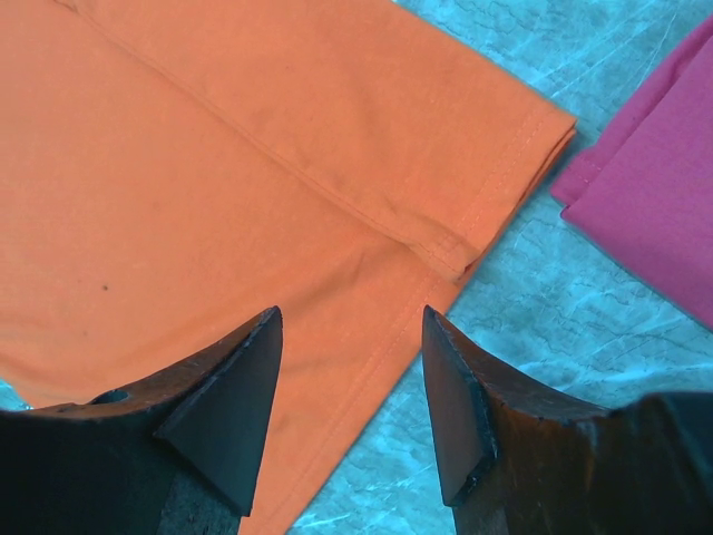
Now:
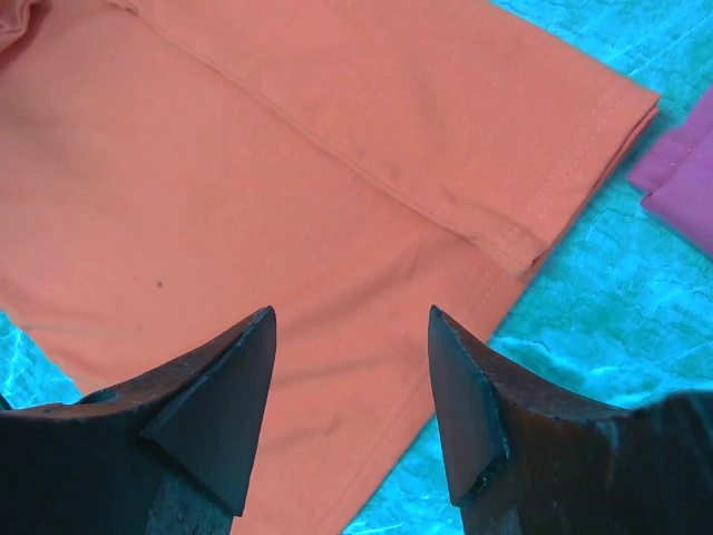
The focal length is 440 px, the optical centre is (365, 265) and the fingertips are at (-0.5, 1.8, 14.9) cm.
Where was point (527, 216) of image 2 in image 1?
[462, 225]
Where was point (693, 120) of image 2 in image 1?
[602, 142]
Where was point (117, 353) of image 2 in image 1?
[60, 359]
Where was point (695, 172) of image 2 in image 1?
[604, 188]
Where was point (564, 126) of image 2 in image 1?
[494, 142]
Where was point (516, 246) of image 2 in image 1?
[450, 254]
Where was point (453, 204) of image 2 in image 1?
[394, 213]
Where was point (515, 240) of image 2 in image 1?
[449, 247]
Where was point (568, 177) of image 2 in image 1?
[498, 190]
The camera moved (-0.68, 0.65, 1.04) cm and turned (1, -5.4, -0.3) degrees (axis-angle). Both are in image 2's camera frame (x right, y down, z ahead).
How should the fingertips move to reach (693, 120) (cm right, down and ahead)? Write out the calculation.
In image 1: (602, 142)
Lens distortion: small
Corrected for the turn = (602, 142) rotated by (-1, 5.4, 0.3) degrees = (658, 145)
Disparity in x = 658 − 693 = -35 px
Pixels from centre = 658 − 365 = 293 px
Depth = (focal length × move right − pixels from centre × move ahead) / disparity = (440 × (-0.68) − 293 × 1.04) / (-35) = (-299.2 − 304.72) / (-35) = -603.92 / (-35) = 17.3 cm
Right of the camera ≈ 13.1 cm
Down from the camera ≈ -5.8 cm
From the fingertips = (right, down, depth) − fingertips = (13.1, -5.8, 17.3) − (-0.5, 1.8, 14.9) = (13.6, -7.6, 2.4) cm
Between the fingers? no
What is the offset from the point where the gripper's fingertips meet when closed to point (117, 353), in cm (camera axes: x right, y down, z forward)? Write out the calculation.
In image 1: (60, 359)
Lens distortion: small
Corrected for the turn = (60, 359) rotated by (-1, 5.4, 0.3) degrees = (116, 360)
Disparity in y = 360 − 353 = 7 px, too small to triangulate
Estimated depth ≈ 31.0 cm
Right of the camera ≈ -17.7 cm
Down from the camera ≈ 6.3 cm
From the fingertips = (right, down, depth) − fingertips = (-17.7, 6.3, 31.0) − (-0.5, 1.8, 14.9) = (-17.2, 4.5, 16.1) cm
Between the fingers? no
